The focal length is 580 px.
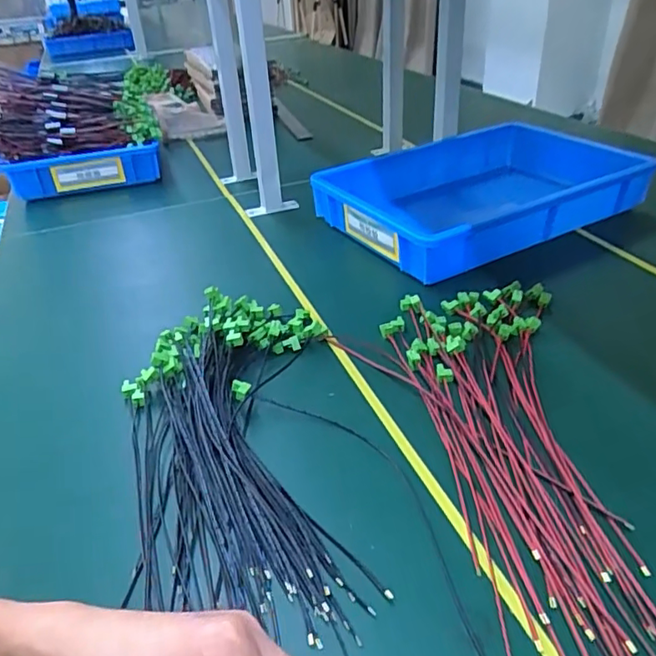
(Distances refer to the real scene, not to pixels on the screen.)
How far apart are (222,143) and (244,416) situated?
0.937 m

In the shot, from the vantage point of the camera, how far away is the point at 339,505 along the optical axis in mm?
463

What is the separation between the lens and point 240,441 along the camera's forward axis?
0.513 metres

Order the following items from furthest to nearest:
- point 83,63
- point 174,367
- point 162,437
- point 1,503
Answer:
point 83,63, point 1,503, point 174,367, point 162,437

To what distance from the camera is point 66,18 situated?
6.884 feet

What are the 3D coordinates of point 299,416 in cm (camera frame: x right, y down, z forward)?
(-2.7, 8.3, 54.1)

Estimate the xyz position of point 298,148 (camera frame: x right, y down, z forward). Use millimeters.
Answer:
(-68, -409, 1308)

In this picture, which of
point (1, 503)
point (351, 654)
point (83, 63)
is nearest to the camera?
point (351, 654)

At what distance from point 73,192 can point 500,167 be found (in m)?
0.750

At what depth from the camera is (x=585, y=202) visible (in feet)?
2.618

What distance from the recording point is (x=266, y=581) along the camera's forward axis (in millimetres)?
405

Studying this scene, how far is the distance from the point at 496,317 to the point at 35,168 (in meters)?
0.778

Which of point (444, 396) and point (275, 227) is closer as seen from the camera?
point (444, 396)

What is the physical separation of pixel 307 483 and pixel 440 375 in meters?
0.182

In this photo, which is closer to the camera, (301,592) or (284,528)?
(301,592)

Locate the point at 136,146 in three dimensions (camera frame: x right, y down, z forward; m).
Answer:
(-0.332, -0.314, 0.986)

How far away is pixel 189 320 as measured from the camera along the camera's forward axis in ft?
2.187

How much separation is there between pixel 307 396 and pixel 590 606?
0.287m

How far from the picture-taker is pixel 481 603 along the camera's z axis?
39.0 centimetres

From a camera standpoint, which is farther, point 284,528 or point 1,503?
point 1,503

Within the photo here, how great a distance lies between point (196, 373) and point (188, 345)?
0.059 meters

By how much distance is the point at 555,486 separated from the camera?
1.534ft

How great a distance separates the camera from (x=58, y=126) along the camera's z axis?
952 mm
